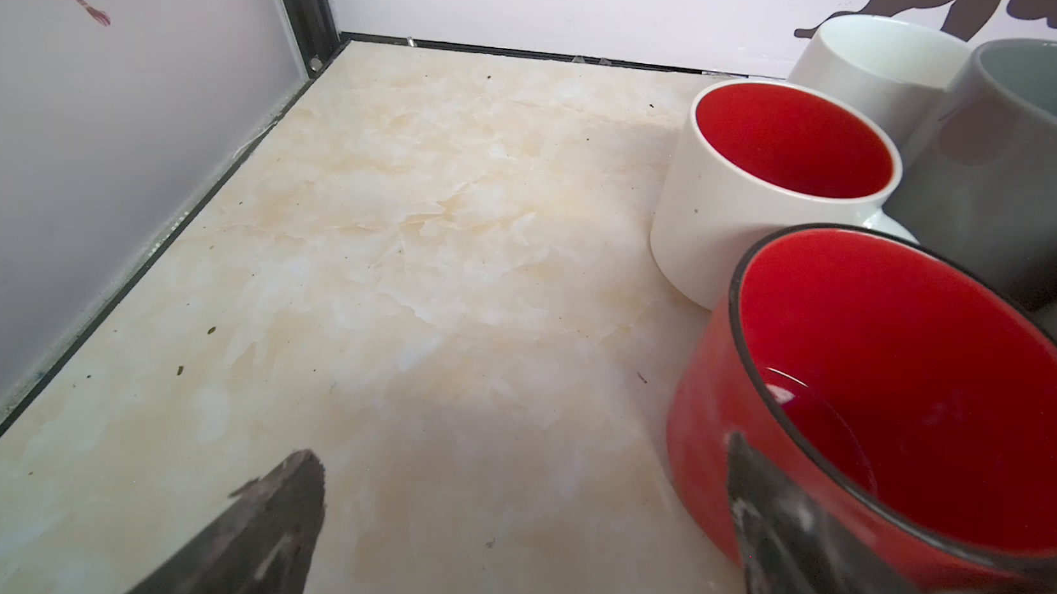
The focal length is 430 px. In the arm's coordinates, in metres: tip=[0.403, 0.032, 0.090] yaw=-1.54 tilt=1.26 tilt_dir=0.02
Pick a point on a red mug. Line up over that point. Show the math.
Red mug: pixel (895, 399)
Where the gripper would land: (513, 560)
Error right in the picture ≈ 0.137 m
Error up in the picture ≈ 0.039 m
Picture right, in the arm's axes = (cos(yaw), sin(yaw)) = (cos(-1.54), sin(-1.54)) = (0.031, -1.000)
Picture up, in the arm's axes = (-sin(yaw), cos(yaw)) = (1.000, 0.031)
Move = error right × picture right + error up × picture up = 0.137 × (0.031, -1.000) + 0.039 × (1.000, 0.031) = (0.043, -0.136) m
Target = tip + move = (0.403, 0.032) + (0.043, -0.136) = (0.446, -0.104) m
Length of the move = √(0.043² + (-0.136)²) = 0.143 m
Lined up already (within 0.02 m)? 0.143 ≥ 0.02, so no
